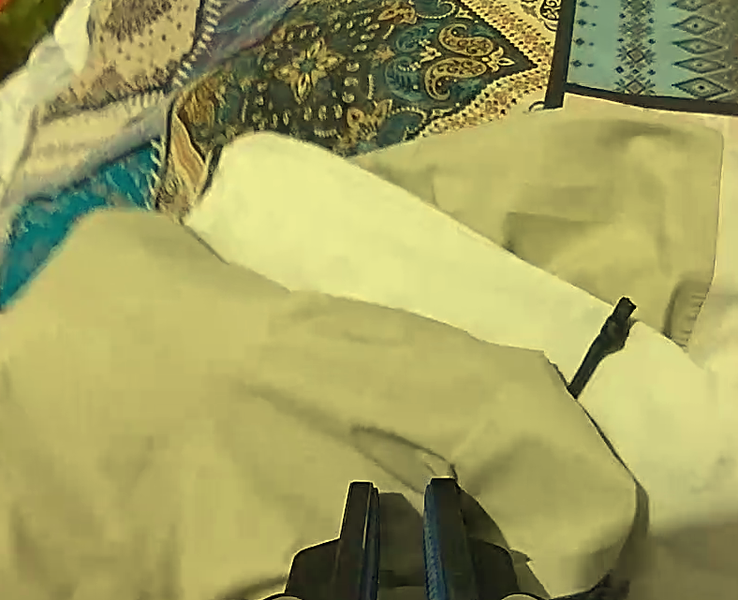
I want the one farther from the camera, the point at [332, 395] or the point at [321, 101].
point at [321, 101]
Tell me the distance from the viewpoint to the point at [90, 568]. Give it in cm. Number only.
12.9
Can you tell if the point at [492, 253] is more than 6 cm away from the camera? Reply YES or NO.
YES
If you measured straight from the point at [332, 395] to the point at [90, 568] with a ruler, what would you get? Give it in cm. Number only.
8.4
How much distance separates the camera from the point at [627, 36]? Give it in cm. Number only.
21.9
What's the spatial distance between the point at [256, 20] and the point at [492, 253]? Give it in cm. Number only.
38.9
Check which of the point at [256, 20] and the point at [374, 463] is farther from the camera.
point at [256, 20]
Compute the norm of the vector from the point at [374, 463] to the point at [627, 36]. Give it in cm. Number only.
21.5
